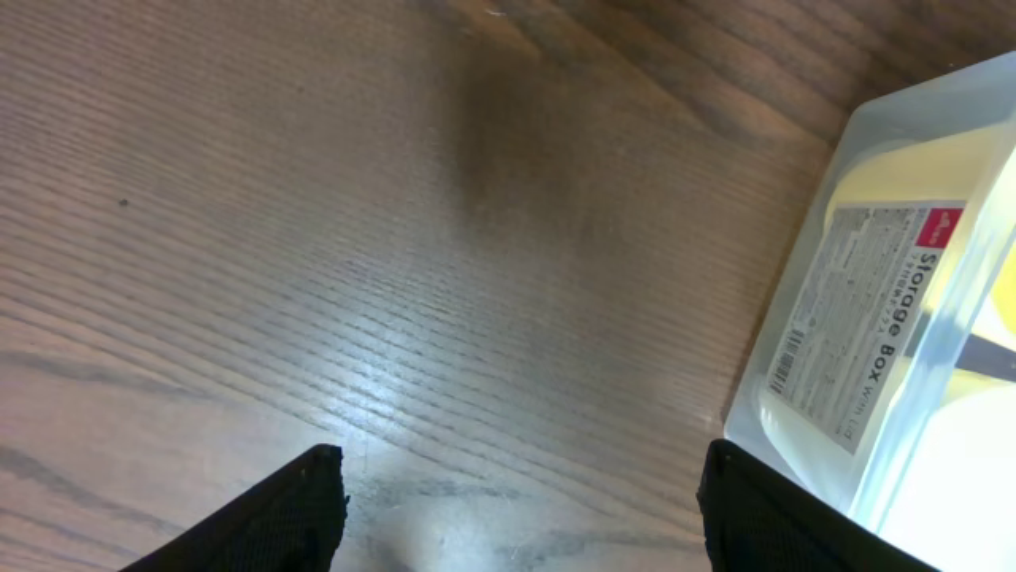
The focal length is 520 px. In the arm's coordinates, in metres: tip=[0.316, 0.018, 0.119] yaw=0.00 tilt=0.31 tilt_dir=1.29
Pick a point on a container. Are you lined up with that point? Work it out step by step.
Container: at (897, 283)
Where the gripper would land: (484, 321)
Error right in the image ≈ 0.123 m
Error up in the image ≈ 0.027 m
Image right, in the arm's axes = (cos(yaw), sin(yaw)) = (cos(0.00), sin(0.00)) = (1.000, 0.000)
Image up, in the arm's axes = (-sin(yaw), cos(yaw)) = (0.000, 1.000)
Move = error right × image right + error up × image up = 0.123 × (1.000, 0.000) + 0.027 × (0.000, 1.000) = (0.123, 0.027) m
New position = tip + move = (0.316, 0.018) + (0.123, 0.027) = (0.439, 0.045) m
Distance to move = √(0.123² + 0.027²) = 0.126 m
Lined up (within 0.02 m)? 0.126 ≥ 0.02, so no
